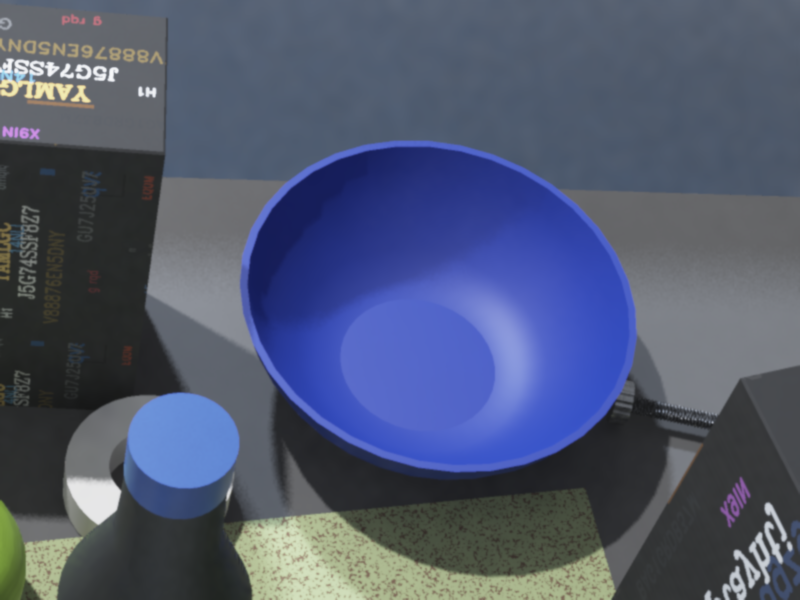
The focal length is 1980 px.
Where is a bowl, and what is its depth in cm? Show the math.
Position in the image: (437, 309)
Endpoints: (251, 231), (621, 390)
Span in the image = sqrt((621 - 251)**2 + (390 - 231)**2) = 403 px
True span ~ 16.2 cm
Distance = focal length * true span / span in the image = 1980 * 16.2 / 403 = 79.6 cm
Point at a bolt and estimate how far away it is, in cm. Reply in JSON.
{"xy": [655, 410], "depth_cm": 84.1}
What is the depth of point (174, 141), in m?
1.14
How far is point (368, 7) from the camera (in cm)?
106.9
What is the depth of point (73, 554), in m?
0.61
